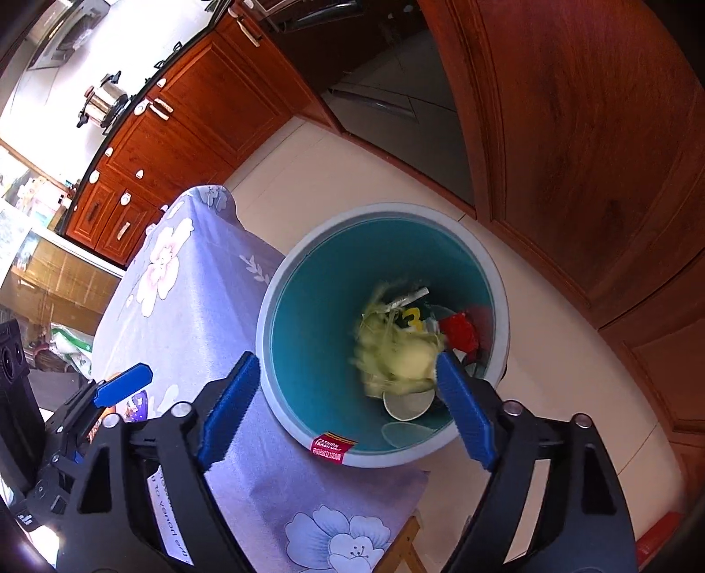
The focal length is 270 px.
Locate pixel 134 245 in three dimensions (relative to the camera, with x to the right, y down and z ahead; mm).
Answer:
(-1161, -211, 1113)

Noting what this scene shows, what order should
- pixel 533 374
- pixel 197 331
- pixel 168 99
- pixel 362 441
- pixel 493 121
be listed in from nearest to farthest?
pixel 362 441, pixel 197 331, pixel 493 121, pixel 533 374, pixel 168 99

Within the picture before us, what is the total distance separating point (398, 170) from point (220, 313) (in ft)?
2.41

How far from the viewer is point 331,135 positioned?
1.06 m

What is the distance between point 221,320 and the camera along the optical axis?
267mm

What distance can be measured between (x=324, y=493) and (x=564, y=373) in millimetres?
528

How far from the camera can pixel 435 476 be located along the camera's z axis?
47.3 cm

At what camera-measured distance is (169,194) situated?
108.8 cm

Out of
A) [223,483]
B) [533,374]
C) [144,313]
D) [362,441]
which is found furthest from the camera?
[533,374]

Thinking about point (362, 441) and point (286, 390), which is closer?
point (362, 441)

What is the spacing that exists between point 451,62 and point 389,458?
407 millimetres

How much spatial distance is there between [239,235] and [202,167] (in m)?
0.97

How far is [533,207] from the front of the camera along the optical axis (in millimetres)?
338

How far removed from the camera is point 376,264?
32.3 centimetres

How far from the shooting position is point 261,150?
121.4 cm

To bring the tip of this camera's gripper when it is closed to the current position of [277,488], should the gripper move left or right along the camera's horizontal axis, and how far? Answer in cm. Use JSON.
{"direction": "left", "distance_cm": 6.0}

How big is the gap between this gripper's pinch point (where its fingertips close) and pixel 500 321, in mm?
108

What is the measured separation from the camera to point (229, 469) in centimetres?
16.2

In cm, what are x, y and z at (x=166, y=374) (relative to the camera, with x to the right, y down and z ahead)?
(-20.5, 10.1, 24.2)

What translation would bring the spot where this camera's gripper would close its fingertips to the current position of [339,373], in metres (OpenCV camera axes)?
(-0.014, 0.088, 0.232)

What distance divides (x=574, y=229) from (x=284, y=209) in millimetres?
958

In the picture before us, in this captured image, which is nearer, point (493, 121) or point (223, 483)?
point (223, 483)

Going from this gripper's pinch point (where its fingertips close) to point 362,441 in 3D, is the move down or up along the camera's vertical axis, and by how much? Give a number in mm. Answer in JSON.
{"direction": "down", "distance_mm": 107}

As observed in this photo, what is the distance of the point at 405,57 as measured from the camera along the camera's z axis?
0.28 metres

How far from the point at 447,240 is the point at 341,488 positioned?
0.27 meters

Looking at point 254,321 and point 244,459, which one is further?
point 254,321

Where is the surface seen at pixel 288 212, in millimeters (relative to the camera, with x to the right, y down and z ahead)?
(-232, -274, 995)
